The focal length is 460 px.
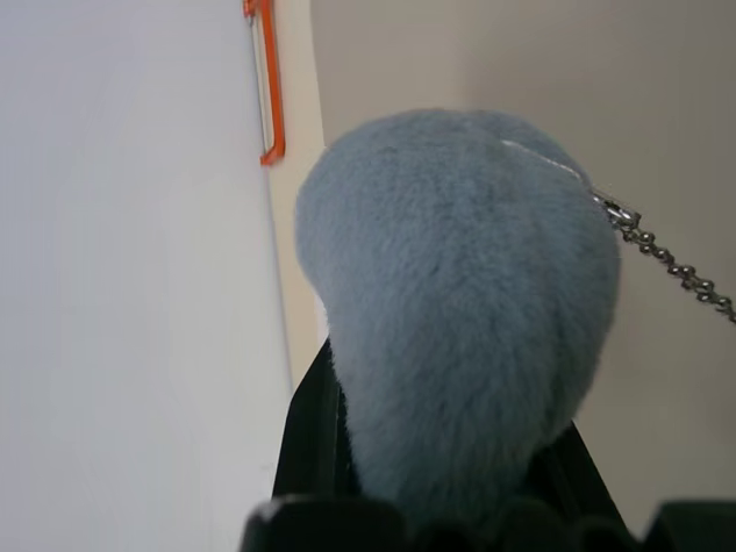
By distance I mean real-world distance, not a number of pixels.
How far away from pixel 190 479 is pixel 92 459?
0.114 meters

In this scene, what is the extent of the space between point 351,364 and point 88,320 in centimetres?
52.2

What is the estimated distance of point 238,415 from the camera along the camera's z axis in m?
0.579

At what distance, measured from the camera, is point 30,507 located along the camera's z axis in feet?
1.604

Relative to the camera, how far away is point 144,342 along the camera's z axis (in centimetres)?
51.6

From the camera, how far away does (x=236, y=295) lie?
56.3 centimetres

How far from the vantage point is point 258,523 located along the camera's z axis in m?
0.051

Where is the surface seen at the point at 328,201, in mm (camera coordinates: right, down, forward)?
(-6, -10, 65)

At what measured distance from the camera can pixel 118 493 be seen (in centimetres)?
52.4

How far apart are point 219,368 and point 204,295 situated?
93mm

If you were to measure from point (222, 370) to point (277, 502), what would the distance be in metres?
0.545

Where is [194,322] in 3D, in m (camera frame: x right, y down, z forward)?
(-0.205, 0.056, 0.543)

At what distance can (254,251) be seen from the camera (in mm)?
568

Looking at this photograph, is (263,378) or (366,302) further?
(263,378)

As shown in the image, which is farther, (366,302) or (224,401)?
(224,401)

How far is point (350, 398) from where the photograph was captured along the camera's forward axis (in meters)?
0.060

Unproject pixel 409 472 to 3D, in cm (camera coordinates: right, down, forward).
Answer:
(0.5, 2.4, 5.6)

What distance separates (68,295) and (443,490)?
1.741ft

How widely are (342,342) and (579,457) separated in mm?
36

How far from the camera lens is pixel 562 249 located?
0.060 m

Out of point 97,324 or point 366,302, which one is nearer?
point 366,302
